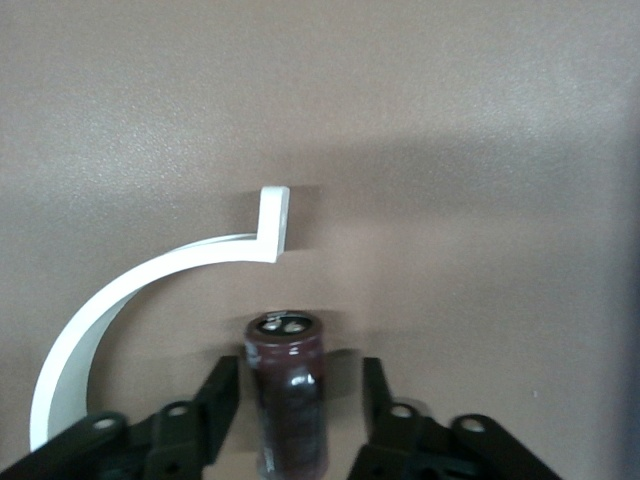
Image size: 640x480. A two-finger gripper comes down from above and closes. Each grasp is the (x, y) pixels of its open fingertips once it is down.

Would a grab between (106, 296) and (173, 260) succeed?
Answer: No

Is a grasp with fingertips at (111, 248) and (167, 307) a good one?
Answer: Yes

